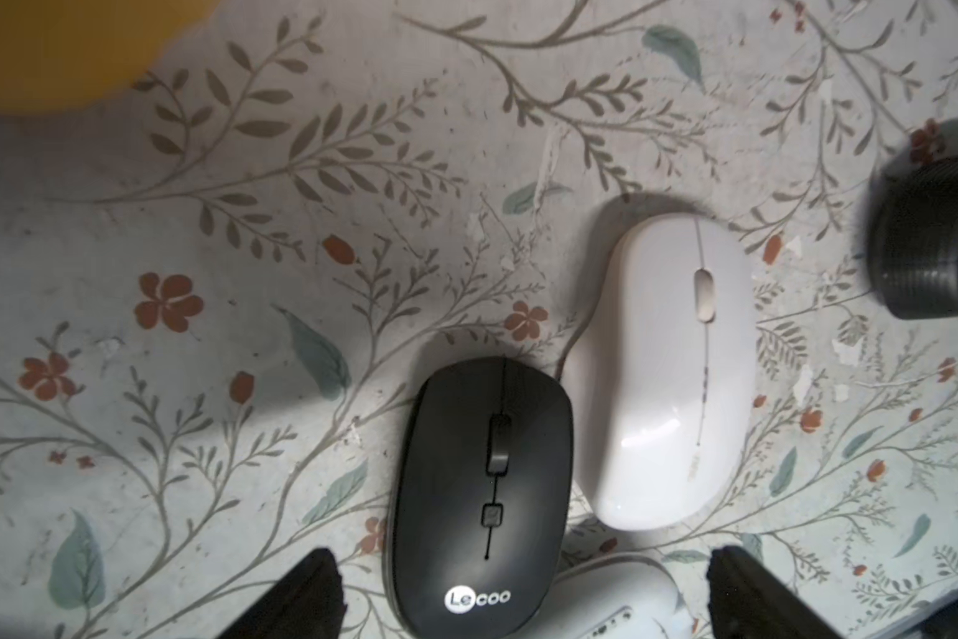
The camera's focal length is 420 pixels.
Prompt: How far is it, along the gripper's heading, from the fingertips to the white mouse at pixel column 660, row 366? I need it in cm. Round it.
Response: 5cm

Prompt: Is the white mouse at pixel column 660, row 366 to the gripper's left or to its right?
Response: right

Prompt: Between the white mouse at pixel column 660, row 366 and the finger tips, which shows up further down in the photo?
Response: the finger tips

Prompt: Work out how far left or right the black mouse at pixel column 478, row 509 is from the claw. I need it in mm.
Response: left: 13mm

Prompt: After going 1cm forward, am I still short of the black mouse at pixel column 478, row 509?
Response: yes

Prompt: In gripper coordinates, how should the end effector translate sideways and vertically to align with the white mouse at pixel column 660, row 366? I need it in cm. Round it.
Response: right: 4cm, then up: 2cm

